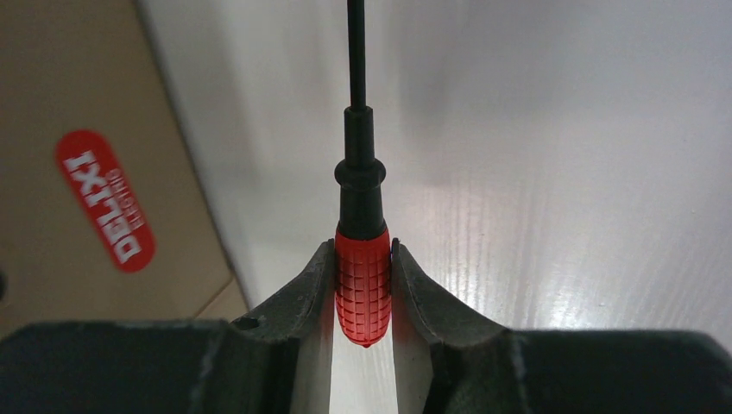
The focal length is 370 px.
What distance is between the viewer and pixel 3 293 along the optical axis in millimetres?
144

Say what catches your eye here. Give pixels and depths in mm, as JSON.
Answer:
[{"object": "screwdriver", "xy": [362, 285], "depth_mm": 135}, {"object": "bin", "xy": [52, 276], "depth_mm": 161}, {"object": "red oval sticker", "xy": [105, 200], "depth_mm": 182}]

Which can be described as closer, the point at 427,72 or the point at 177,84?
the point at 427,72

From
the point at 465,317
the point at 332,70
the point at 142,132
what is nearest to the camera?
the point at 465,317

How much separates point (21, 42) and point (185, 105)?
0.263 ft

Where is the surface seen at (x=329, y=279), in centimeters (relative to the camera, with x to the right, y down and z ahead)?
(-1.2, 2.1, 11.0)

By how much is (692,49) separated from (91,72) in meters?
0.240

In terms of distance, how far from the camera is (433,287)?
0.097 meters

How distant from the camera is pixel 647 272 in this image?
6.55 inches

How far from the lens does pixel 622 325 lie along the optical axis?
18.5 centimetres

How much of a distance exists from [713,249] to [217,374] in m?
0.194

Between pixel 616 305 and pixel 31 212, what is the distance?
0.874 ft

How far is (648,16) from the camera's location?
0.398ft

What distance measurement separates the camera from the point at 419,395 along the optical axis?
7.6 centimetres

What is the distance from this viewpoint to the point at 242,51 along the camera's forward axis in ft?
0.610

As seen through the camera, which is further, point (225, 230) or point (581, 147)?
point (225, 230)

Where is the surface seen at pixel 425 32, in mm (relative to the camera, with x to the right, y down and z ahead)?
(23, -70, 149)

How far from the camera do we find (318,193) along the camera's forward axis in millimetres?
216
